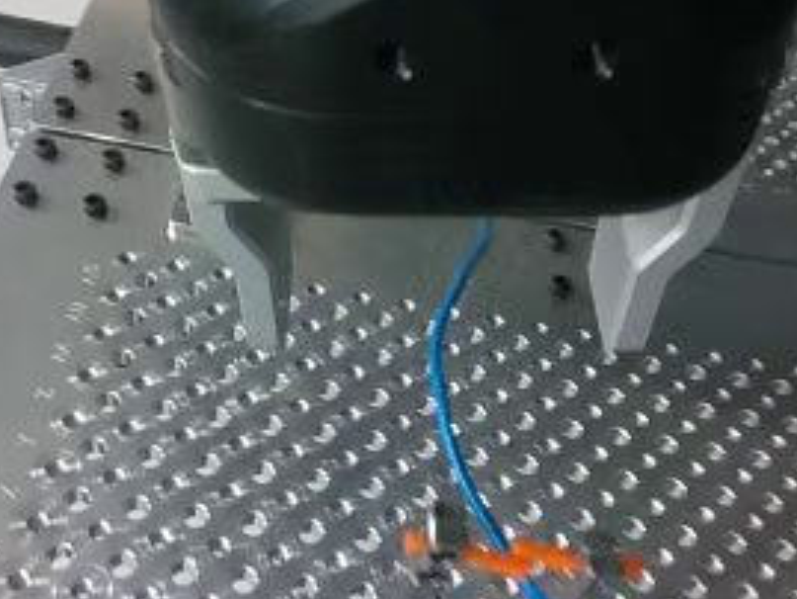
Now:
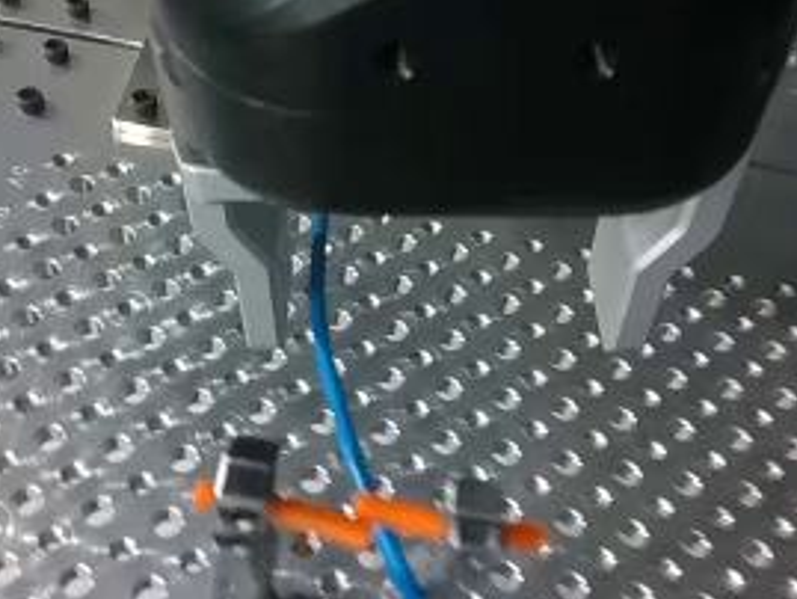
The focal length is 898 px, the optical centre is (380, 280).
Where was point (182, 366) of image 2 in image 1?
[246, 442]
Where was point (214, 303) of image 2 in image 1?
[268, 385]
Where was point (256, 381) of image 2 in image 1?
[311, 453]
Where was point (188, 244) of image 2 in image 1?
[242, 333]
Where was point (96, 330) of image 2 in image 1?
[168, 411]
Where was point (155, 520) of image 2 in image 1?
[232, 579]
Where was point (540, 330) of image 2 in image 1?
[550, 403]
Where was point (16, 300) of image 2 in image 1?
[97, 387]
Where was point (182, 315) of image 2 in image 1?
[242, 397]
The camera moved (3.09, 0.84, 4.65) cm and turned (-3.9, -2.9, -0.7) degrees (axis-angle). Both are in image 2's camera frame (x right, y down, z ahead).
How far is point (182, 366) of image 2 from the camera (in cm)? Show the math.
Same point in image 1: (246, 442)
Lens distortion: small
With the camera's turn undone = (246, 442) rotated by (3.9, 2.9, 0.7) degrees = (292, 377)
Shift in x = 292 - 182 = 110 px
Pixels from centre = 292 - 380 = -88 px
Depth = (focal length * move right - pixels from centre * move ahead) / shift = (898 * 3.09 - (-88) * 4.65) / 110 = (2774.82 - (-409.2)) / 110 = 3184.02 / 110 = 28.9 cm
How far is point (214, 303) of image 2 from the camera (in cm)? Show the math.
Same point in image 1: (268, 385)
Lens distortion: small
With the camera's turn undone = (268, 385) rotated by (3.9, 2.9, 0.7) degrees = (314, 322)
Shift in x = 314 - 214 = 100 px
Pixels from centre = 314 - 380 = -66 px
Depth = (focal length * move right - pixels from centre * move ahead) / shift = (898 * 3.09 - (-66) * 4.65) / 100 = (2774.82 - (-306.9)) / 100 = 3081.72 / 100 = 30.8 cm
